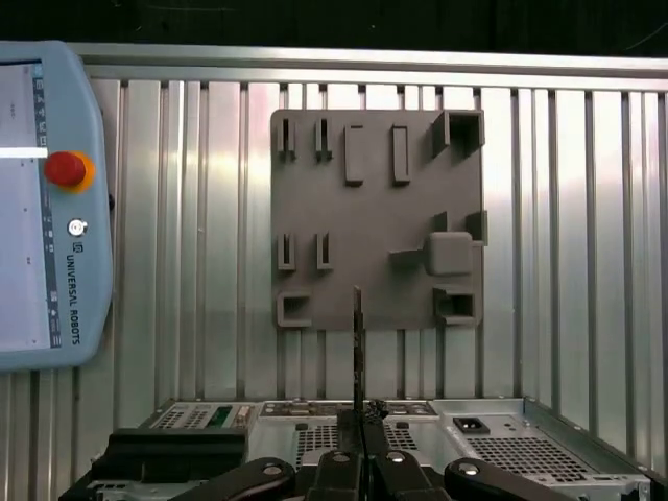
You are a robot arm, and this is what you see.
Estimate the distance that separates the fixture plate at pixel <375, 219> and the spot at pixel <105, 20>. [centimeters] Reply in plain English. Straight line: 125.2 cm.
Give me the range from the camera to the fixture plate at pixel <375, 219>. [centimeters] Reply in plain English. It's 40.7 cm away.
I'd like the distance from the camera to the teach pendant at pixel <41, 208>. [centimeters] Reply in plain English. Maybe 36.8 cm.
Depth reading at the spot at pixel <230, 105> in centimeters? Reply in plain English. 41.1 cm.
